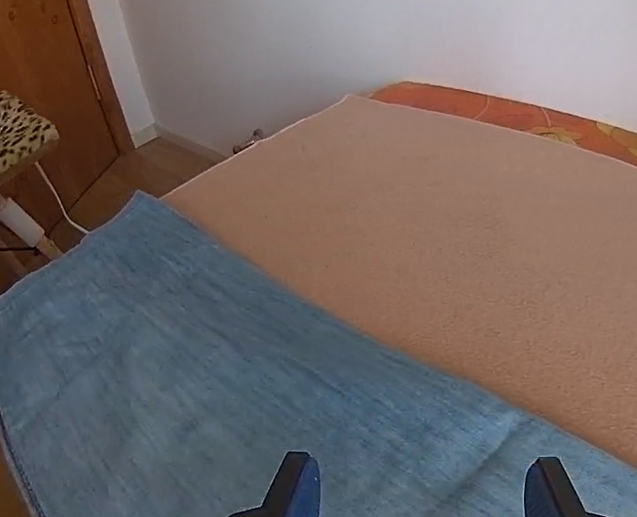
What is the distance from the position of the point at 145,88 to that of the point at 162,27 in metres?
0.35

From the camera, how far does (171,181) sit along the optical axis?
1.36m

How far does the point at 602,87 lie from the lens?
49.6cm

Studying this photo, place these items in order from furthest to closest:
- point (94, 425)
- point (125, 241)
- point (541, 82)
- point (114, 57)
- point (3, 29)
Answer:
point (114, 57) > point (3, 29) > point (541, 82) > point (125, 241) > point (94, 425)

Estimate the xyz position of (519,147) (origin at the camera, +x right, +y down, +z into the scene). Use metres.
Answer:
(0.181, -0.106, 0.475)

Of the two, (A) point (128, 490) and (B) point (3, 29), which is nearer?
(A) point (128, 490)

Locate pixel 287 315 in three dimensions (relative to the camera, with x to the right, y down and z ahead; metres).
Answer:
(-0.020, 0.035, 0.339)

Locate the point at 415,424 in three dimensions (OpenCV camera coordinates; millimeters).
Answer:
(47, 81, 258)

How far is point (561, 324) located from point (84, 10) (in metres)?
1.50

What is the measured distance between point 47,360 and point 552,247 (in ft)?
1.18

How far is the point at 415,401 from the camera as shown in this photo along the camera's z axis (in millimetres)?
269

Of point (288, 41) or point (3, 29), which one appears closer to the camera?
point (288, 41)

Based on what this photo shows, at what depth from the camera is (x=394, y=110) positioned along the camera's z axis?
586 millimetres

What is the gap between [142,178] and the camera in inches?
56.66

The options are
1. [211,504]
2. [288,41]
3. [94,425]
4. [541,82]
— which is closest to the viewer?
[211,504]

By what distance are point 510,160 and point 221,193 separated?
0.26 meters

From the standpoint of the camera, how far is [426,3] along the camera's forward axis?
0.63 m

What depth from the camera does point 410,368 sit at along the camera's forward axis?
0.29 metres

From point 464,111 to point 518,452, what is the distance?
441 mm

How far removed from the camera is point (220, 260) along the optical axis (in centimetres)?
39.8

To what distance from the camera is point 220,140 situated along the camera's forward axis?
1325 millimetres

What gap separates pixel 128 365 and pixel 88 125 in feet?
4.58

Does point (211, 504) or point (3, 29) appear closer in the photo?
point (211, 504)
